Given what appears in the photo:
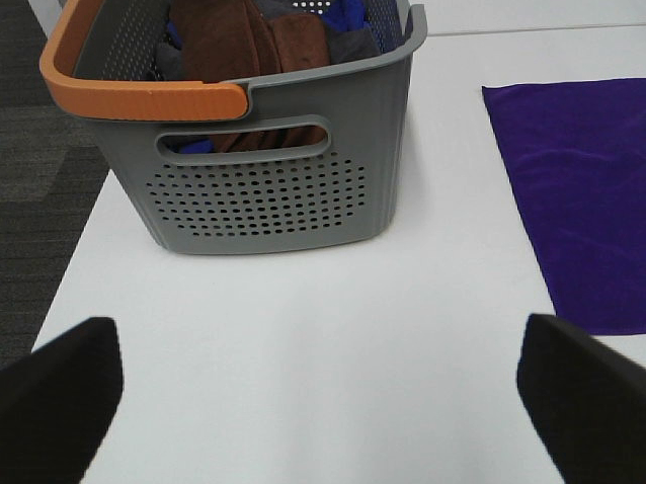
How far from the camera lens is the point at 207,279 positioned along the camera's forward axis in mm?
465

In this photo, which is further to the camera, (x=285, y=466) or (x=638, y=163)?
(x=638, y=163)

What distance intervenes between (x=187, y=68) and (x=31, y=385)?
46.4 centimetres

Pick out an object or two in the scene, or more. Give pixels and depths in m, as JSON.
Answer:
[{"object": "orange handle", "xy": [142, 95], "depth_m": 0.322}]

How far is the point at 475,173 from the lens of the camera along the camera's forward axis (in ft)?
1.74

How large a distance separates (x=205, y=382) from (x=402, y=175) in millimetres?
288

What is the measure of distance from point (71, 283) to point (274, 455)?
253mm

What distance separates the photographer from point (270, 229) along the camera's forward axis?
0.45 m

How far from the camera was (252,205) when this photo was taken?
0.42 metres

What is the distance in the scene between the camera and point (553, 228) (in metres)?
0.47

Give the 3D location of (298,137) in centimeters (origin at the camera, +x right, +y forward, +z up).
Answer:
(-2.0, 39.1, 8.3)

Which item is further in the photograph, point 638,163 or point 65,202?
point 65,202

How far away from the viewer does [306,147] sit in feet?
1.22

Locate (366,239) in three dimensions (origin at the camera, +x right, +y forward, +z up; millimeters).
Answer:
(42, 483, 3)

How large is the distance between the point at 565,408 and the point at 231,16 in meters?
0.51

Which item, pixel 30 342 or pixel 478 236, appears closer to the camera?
pixel 478 236

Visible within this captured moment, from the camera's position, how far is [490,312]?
42.5 cm

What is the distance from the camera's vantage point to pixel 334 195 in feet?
1.37
